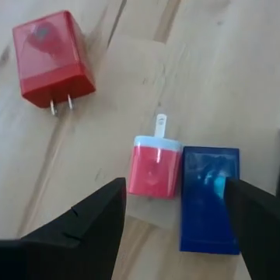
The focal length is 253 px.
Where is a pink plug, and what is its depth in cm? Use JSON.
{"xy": [155, 166], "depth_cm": 14.0}
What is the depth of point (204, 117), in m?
0.170
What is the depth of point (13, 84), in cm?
19.8
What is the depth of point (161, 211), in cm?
16.2
